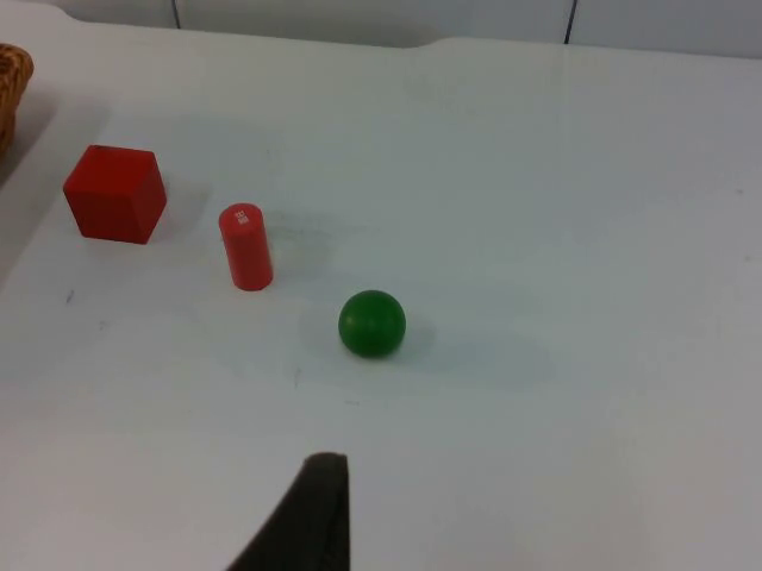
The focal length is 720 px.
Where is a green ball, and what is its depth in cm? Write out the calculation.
Pixel: (372, 324)
Edges: (338, 324), (406, 324)
Size in pixels = 406 - 338 = 68 px
Real size ≈ 4.3 cm
Depth = focal length * real size / size in pixels = 720 * 4.3 / 68 = 45.5 cm
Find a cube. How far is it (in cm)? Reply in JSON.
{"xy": [116, 194], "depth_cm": 50.4}
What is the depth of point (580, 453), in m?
0.430
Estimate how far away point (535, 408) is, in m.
0.450
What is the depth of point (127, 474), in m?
0.419
